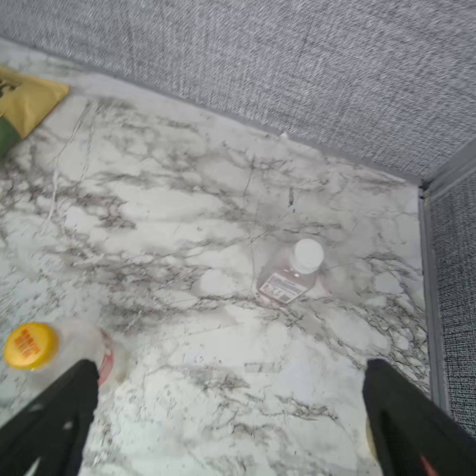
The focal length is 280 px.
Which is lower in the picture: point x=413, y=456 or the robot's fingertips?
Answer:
Point x=413, y=456
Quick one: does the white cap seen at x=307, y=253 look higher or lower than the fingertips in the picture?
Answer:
Higher
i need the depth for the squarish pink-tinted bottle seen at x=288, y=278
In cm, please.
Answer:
38.3 cm
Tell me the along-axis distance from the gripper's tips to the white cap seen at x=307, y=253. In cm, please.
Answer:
24.2 cm
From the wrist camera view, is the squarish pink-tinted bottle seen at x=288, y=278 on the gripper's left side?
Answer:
No
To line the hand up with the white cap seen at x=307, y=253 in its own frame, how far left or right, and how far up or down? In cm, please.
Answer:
Right: 9.1 cm; down: 10.6 cm
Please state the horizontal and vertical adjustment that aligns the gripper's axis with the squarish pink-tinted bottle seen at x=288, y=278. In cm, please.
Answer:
Right: 7.1 cm; down: 14.9 cm
